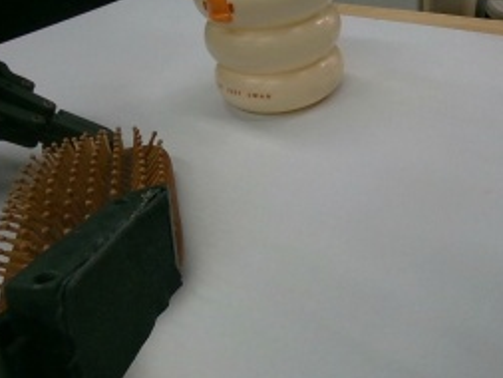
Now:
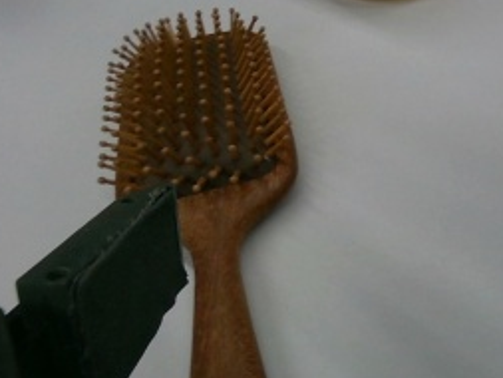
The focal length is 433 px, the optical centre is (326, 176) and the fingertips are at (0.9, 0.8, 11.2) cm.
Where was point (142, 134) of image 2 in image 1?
[28, 235]
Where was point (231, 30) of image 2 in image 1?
[133, 145]
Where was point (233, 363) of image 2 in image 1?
out of view
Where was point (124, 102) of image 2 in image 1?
[17, 210]
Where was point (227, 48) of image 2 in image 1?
[122, 158]
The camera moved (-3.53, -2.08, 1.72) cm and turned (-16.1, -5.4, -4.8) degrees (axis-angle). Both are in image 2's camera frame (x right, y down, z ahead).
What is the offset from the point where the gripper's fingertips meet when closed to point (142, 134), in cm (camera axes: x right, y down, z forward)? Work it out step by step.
Match in image 1: (28, 235)
Lens distortion: small
With the camera's turn undone = (28, 235) rotated by (16.1, 5.4, 4.8) degrees = (84, 90)
Shift in x = 84 − 142 = -58 px
Pixels from centre = 84 − 326 = -242 px
Depth = (focal length × move right − pixels from centre × move ahead) ÷ shift = (433 × (-3.53) − (-242) × 1.72) ÷ (-58) = (-1528.49 − (-416.24)) ÷ (-58) = -1112.25 ÷ (-58) = 19.2 cm
Right of the camera = (x − centre x) × depth ÷ focal length = (142 − 326) × 19.2 ÷ 433 = -8.2 cm
Down from the camera = (y − centre y) × depth ÷ focal length = (134 − 176) × 19.2 ÷ 433 = -1.9 cm
From the fingertips = (right, down, depth) − fingertips = (-8.2, -1.9, 19.2) − (0.9, 0.8, 11.2) = (-9.1, -2.7, 8.0) cm
Would the fingertips close on that exact spot? no
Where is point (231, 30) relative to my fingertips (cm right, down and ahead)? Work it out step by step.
Match in image 1: (133, 145)
Lens distortion: small
With the camera's turn undone = (133, 145) rotated by (16.1, 5.4, 4.8) degrees = (178, 5)
Shift in x = 178 − 231 = -53 px
Pixels from centre = 178 − 326 = -148 px
Depth = (focal length × move right − pixels from centre × move ahead) ÷ shift = (433 × (-3.53) − (-148) × 1.72) ÷ (-53) = (-1528.49 − (-254.56)) ÷ (-53) = -1273.93 ÷ (-53) = 24.0 cm
Right of the camera = (x − centre x) × depth ÷ focal length = (231 − 326) × 24.0 ÷ 433 = -5.3 cm
Down from the camera = (y − centre y) × depth ÷ focal length = (30 − 176) × 24.0 ÷ 433 = -8.1 cm
From the fingertips = (right, down, depth) − fingertips = (-5.3, -8.1, 24.0) − (0.9, 0.8, 11.2) = (-6.2, -8.9, 12.8) cm
Would the fingertips close on that exact spot? no
